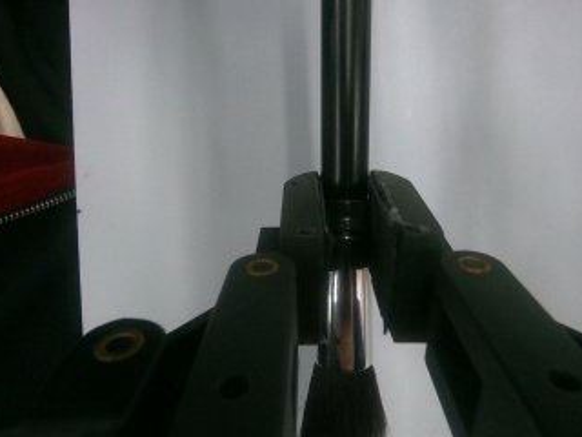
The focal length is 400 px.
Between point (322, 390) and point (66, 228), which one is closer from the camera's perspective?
point (322, 390)

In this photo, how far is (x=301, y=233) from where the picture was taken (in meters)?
0.075

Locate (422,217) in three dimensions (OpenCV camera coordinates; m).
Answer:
(0.026, 0.000, 0.077)

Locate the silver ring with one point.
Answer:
[346,315]

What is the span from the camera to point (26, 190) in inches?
8.84

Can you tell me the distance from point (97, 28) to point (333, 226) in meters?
0.205

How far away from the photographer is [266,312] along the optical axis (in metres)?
0.062

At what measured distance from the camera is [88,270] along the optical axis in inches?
8.39

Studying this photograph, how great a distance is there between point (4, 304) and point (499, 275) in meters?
0.232

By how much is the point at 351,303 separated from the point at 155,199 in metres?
0.145

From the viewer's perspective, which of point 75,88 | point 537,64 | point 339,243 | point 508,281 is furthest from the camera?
point 75,88

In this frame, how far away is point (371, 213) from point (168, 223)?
141 mm

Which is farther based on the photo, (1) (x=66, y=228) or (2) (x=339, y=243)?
(1) (x=66, y=228)

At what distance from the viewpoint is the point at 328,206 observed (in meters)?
0.093

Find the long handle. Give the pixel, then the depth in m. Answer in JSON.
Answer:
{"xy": [344, 90], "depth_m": 0.089}

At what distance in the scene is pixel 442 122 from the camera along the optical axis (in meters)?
0.181

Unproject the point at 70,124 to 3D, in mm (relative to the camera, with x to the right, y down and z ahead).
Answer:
(-141, -60, 261)

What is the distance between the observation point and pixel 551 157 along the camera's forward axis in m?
0.170

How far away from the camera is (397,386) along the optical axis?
0.176 meters
